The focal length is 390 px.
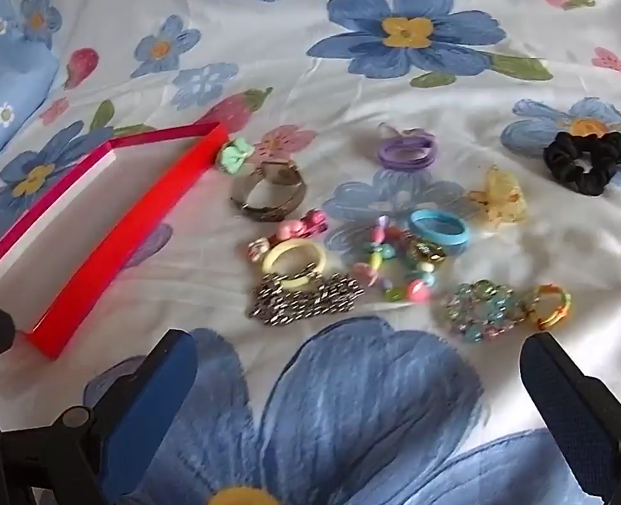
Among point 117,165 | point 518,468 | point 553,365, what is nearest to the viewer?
point 553,365

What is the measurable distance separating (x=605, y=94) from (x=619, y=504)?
0.498 meters

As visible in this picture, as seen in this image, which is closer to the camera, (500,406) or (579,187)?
(500,406)

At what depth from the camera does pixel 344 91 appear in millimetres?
464

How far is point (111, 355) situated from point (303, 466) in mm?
146

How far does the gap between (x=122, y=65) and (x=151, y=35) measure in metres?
0.100

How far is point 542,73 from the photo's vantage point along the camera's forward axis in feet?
1.328

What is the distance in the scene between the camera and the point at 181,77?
2.052 feet

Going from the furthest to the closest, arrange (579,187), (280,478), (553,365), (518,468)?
(579,187), (280,478), (518,468), (553,365)

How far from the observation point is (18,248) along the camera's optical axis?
376mm

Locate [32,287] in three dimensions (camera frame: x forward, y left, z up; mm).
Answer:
(334, 291, -42)

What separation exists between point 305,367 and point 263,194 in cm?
19.1

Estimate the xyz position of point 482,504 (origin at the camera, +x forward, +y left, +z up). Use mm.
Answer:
(120, -63, -100)

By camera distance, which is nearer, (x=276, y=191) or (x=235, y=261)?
(x=235, y=261)

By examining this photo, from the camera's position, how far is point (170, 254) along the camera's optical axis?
304 mm

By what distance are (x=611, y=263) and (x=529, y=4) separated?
50.8 centimetres

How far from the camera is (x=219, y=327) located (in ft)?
0.748

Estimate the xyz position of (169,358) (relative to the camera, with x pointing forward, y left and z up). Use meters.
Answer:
(0.093, 0.036, -0.027)

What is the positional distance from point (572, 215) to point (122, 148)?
557 millimetres

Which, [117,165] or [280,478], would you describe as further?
[117,165]

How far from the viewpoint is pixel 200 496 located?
0.482ft

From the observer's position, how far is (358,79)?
489 mm

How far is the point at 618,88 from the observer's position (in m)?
0.360
